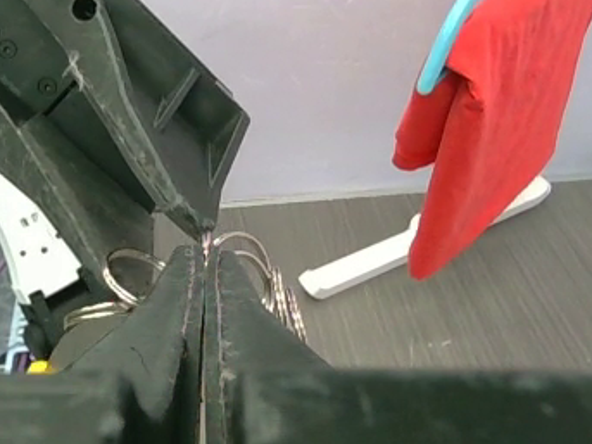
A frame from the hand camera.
Question: Give a pixel on a red shirt, and its distance along the optical axis in inches. (Use 'skip' if it's out of view.)
Answer: (520,73), 22.1 inches

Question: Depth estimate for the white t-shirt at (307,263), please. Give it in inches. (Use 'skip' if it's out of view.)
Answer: skip

